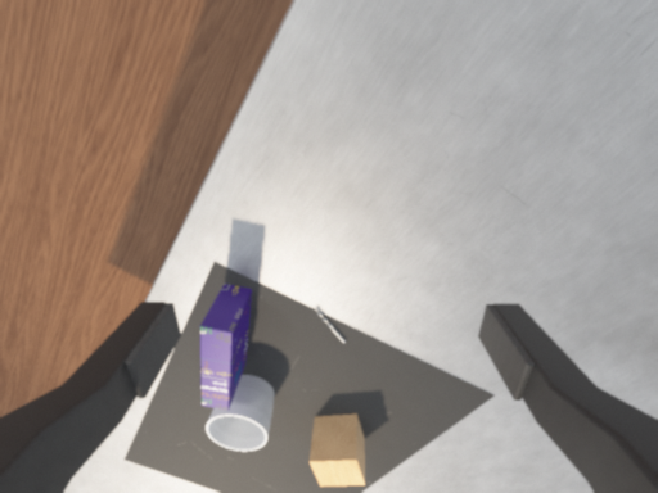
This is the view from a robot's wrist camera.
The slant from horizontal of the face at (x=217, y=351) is 0°.
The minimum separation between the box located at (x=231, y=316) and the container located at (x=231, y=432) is 0.7 inches.
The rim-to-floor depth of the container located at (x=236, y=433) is 2.0 inches.
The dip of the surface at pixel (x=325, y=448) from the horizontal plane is 90°.
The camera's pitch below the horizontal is 59°.
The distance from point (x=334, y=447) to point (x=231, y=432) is 4.9 inches.
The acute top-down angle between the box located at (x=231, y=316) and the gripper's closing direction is 80°.
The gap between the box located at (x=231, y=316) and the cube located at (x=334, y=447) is 4.9 inches.
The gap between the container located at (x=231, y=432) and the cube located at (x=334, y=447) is 2.2 inches.
